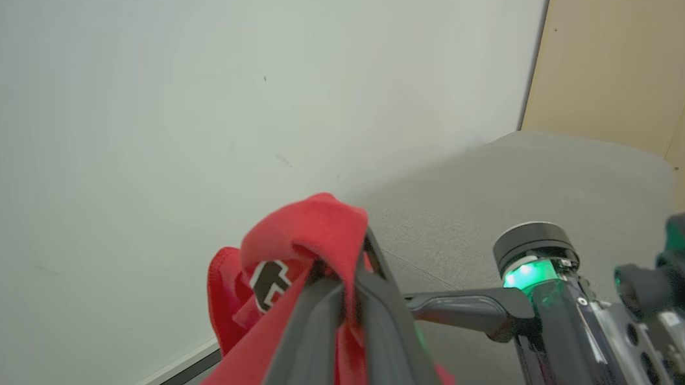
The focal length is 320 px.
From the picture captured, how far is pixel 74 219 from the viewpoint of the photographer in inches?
18.03

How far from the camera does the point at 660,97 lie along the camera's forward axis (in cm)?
117.8

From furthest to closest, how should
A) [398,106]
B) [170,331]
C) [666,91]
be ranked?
[666,91] → [398,106] → [170,331]

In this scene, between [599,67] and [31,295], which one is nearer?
[31,295]

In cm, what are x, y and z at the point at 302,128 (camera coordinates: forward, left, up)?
(70.4, 8.7, 14.2)

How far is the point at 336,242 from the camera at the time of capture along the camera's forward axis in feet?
0.29

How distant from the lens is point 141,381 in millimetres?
600

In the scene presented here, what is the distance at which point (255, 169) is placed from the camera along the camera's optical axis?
0.65 metres

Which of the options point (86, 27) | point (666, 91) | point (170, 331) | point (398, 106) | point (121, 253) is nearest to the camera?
point (86, 27)

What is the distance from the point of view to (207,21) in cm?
51.3

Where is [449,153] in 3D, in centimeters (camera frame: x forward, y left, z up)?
(120.1, -40.6, 14.6)

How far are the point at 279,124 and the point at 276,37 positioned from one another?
0.526ft

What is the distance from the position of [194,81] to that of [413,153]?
695 millimetres

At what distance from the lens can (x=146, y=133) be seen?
1.629 ft

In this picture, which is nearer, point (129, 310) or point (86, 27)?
point (86, 27)

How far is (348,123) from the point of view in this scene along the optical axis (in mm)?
792

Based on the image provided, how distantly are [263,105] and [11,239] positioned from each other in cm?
43.9

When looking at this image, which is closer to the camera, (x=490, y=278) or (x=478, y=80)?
(x=490, y=278)

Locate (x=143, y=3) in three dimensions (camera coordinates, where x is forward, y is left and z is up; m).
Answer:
(0.448, 0.284, 0.270)

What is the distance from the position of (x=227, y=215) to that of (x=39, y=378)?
1.316 ft

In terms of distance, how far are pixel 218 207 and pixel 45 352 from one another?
0.36 metres

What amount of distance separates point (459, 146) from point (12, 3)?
1.23 metres

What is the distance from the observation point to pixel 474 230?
564 mm
